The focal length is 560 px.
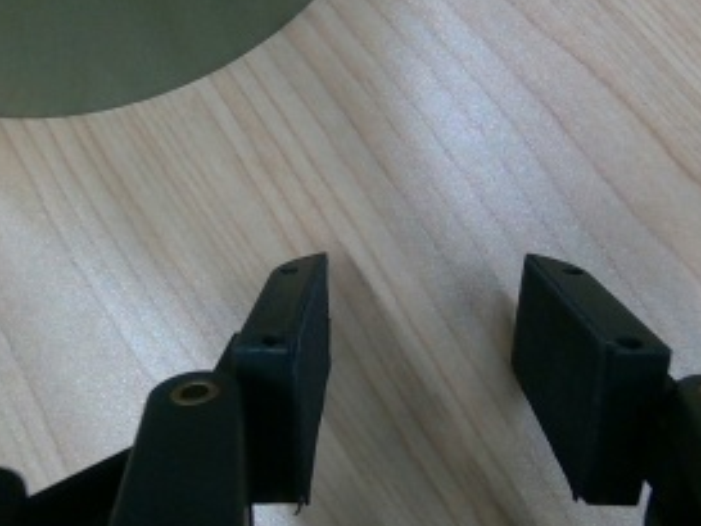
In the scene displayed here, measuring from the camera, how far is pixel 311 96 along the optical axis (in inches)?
5.01

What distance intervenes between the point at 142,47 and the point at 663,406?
0.11m

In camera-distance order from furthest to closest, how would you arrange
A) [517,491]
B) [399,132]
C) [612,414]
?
[399,132], [517,491], [612,414]

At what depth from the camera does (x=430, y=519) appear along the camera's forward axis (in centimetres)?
10.3

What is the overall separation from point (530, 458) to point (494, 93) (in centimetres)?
7.8

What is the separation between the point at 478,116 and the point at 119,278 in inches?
3.35

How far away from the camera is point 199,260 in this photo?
0.12 metres

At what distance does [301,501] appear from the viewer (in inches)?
2.79

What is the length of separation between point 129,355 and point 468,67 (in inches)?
3.80

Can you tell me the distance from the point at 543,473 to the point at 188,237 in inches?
3.39

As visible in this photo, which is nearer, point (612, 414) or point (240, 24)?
point (612, 414)

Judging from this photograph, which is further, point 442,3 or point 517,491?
point 442,3

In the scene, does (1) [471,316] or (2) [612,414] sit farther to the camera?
(1) [471,316]

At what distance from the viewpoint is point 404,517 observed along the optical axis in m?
0.10

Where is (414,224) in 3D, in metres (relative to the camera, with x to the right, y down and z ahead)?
(0.014, -0.008, 0.118)

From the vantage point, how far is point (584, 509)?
0.10 metres

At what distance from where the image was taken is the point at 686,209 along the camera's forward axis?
0.378ft

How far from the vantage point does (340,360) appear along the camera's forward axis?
0.11 m

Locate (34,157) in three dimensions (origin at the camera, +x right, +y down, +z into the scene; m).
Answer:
(-0.071, -0.024, 0.128)

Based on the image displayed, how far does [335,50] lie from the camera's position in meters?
0.13

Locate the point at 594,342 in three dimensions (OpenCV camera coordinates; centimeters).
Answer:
(3.1, 1.0, 6.9)

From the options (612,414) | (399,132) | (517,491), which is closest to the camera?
(612,414)

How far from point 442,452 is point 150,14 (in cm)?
10.0
